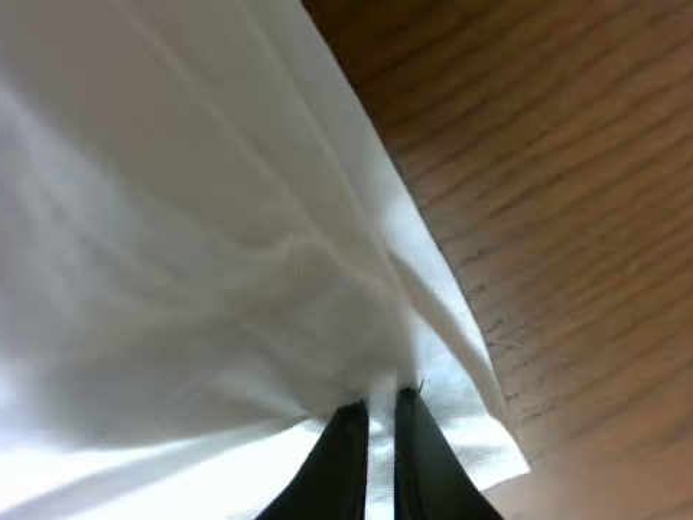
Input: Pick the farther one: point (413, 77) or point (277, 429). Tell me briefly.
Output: Point (277, 429) is the farther one.
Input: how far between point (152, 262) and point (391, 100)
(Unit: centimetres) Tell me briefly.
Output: ~4.7 cm
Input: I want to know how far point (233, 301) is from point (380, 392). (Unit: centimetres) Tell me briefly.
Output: Around 3.5 cm.
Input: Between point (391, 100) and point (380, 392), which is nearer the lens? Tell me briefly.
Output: Point (391, 100) is closer.
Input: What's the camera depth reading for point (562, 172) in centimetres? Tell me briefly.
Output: Depth: 7.7 cm.
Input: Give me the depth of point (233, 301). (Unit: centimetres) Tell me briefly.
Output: About 8.4 cm.
